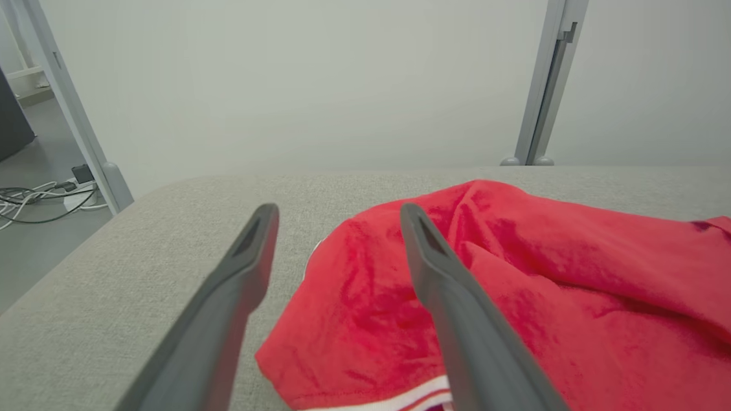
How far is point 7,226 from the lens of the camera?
94.9 cm

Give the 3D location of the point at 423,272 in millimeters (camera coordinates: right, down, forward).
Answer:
(14, 17, 82)

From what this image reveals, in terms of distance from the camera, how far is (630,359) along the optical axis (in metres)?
0.169

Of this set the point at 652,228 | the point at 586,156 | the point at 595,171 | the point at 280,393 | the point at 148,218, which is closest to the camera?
the point at 280,393

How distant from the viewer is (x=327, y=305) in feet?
0.578

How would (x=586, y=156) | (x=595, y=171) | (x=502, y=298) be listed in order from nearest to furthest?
1. (x=502, y=298)
2. (x=595, y=171)
3. (x=586, y=156)

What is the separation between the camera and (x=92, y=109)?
0.665 meters

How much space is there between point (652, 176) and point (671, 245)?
217 millimetres

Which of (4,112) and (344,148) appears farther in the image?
(4,112)

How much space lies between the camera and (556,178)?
0.368m

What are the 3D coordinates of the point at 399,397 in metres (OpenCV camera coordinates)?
(0.016, 0.094, 0.158)

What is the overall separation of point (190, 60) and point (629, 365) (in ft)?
2.455

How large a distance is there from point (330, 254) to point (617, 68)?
2.213ft

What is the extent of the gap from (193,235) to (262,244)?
25.7 centimetres

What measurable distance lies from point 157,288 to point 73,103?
0.723 metres

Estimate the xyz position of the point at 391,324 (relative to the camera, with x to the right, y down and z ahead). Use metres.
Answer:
(0.014, 0.069, 0.186)

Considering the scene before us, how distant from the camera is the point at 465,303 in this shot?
7.0 cm

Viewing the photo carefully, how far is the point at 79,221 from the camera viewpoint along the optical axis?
0.957 metres

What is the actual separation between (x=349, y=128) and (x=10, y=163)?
176.3 centimetres

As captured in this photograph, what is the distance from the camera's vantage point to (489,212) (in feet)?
0.796

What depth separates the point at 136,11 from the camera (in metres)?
0.550

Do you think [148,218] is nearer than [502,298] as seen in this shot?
No
